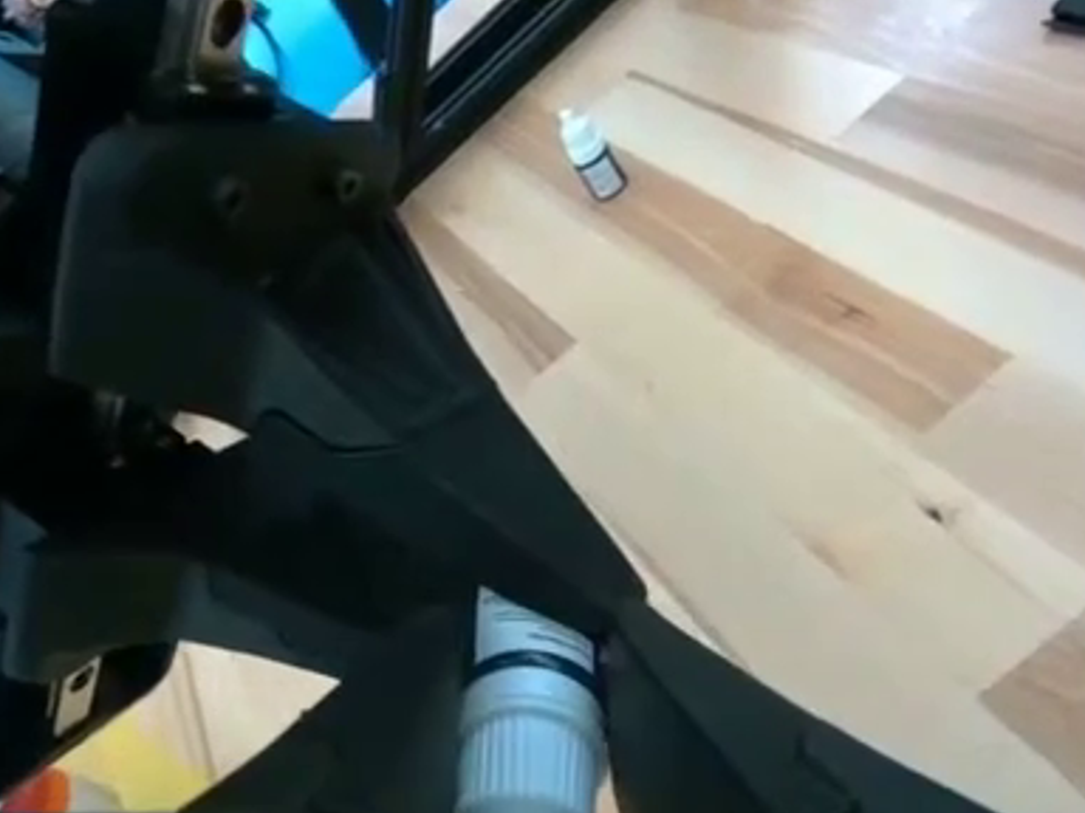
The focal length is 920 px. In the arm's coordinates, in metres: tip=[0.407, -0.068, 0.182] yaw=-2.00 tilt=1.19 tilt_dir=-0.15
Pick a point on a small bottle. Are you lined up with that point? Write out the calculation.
Small bottle: pixel (583, 145)
Where the gripper would land if lowered straight down: (539, 651)
Gap right in the image: about -0.023 m, after correcting for the viewing angle (in raw pixels, the point is right of the landing spot)
Gap up in the image: about 0.371 m
Image right, in the arm's axes = (cos(yaw), sin(yaw)) = (cos(-2.00), sin(-2.00)) = (-0.416, -0.909)
Image up, in the arm's axes = (-sin(yaw), cos(yaw)) = (0.909, -0.416)
Move = gap right * image right + gap up * image up = -0.023 * (-0.416, -0.909) + 0.371 * (0.909, -0.416) = (0.347, -0.133) m
Goal = tip + move = (0.407, -0.068) + (0.347, -0.133) = (0.754, -0.201) m
Length of the move = sqrt(0.347^2 + (-0.133)^2) = 0.372 m
Lined up (within 0.02 m)? 0.372 >= 0.02, so no
